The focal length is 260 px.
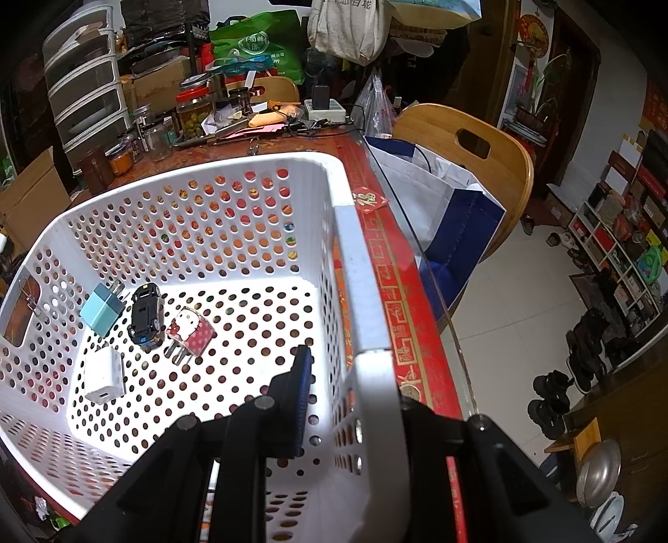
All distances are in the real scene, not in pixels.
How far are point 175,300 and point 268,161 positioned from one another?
162mm

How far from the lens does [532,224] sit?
5.199ft

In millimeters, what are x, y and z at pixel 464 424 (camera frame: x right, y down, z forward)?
(45, 47, 70)

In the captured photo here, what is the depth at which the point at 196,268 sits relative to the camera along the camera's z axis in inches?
8.62

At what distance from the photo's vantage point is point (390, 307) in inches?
9.30

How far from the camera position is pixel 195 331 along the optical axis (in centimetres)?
17.4

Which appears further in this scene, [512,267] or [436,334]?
[512,267]

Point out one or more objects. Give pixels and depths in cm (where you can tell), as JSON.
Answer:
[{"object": "black toy car", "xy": [146, 313], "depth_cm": 18.6}, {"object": "pink cartoon plug", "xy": [190, 331], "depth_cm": 17.2}, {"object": "light blue charger", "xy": [102, 309]}, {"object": "white charger", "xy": [104, 376]}, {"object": "white-and-blue bag", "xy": [439, 196], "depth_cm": 42.1}]

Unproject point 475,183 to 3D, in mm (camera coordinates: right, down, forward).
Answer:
(297, -214, 438)

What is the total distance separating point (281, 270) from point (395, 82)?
32.24 inches

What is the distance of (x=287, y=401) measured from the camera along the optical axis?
8.4 centimetres

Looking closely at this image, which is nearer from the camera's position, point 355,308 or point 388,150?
point 355,308

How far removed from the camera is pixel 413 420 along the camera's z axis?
0.07 metres

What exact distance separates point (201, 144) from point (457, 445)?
27.75 inches

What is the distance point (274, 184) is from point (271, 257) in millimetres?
70

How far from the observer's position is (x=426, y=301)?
24.3 centimetres

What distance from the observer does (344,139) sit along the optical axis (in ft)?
1.62

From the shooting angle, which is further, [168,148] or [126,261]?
[168,148]
